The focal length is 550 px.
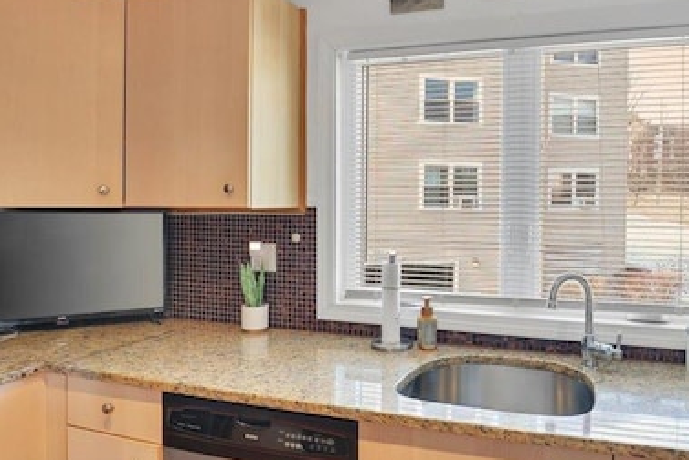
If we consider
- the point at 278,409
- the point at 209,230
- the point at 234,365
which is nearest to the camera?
the point at 278,409

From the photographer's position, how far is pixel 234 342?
7.07 ft

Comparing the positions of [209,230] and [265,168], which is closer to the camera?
[265,168]

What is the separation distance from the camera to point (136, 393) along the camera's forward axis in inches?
70.4

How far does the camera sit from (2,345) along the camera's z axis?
7.15ft

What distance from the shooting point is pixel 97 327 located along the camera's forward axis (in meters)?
2.45

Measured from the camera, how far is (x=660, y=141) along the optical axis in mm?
1685

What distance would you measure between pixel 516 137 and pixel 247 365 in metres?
1.19

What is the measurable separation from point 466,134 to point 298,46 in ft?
2.51

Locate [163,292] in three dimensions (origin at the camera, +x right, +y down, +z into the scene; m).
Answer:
(-0.73, 0.26, 2.49)

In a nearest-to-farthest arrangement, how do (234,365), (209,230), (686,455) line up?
1. (686,455)
2. (234,365)
3. (209,230)

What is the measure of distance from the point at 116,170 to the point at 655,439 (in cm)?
197

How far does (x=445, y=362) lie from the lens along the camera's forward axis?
1829mm

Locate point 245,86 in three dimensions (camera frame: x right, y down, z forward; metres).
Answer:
(-0.32, -0.49, 1.95)

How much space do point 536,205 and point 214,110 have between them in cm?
118

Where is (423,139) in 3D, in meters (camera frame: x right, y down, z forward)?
(0.31, -0.35, 2.08)

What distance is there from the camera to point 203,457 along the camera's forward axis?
66.0 inches

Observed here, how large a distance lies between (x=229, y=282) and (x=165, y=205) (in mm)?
466

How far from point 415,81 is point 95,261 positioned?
1.45 m

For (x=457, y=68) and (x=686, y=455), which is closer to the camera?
(x=686, y=455)

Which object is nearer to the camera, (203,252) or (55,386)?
(55,386)

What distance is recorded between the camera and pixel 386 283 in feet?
6.44

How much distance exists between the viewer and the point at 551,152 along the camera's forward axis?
6.08ft
